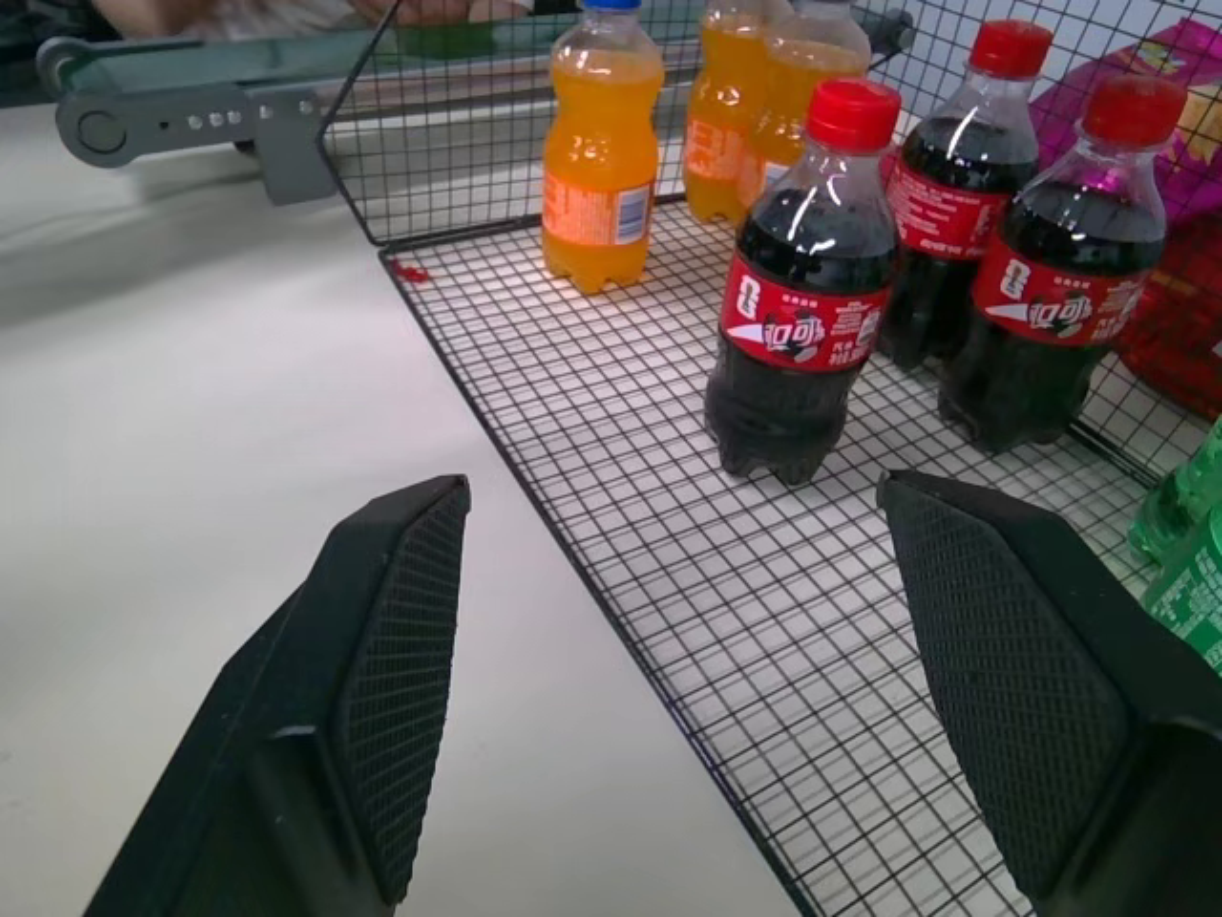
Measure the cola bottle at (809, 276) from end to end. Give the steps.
Physical span ≈ 15.0 cm
Endpoints: (762, 467), (859, 79)
Apparent span = √((859 - 762)² + (467 - 79)²) = 400 px
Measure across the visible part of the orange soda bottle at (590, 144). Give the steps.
Physical span ≈ 5.8 cm
Endpoints: (547, 142), (657, 149)
Apparent span = √((657 - 547)² + (149 - 142)²) = 110 px
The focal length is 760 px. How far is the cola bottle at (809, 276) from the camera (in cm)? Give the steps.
Depth = focal length × physical span / apparent span = 760 × 15.0 / 400 = 28.5 cm
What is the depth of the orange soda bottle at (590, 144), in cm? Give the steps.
Depth = focal length × physical span / apparent span = 760 × 5.8 / 110 = 40.1 cm
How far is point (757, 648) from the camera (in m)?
0.272
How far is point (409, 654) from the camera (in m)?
0.076
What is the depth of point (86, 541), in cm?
28.2
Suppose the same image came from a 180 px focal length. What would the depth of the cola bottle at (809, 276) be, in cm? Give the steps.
Depth = focal length × physical span / apparent span = 180 × 15.0 / 400 = 6.8 cm
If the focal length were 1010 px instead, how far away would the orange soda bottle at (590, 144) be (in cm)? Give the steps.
Depth = focal length × physical span / apparent span = 1010 × 5.8 / 110 = 53.3 cm
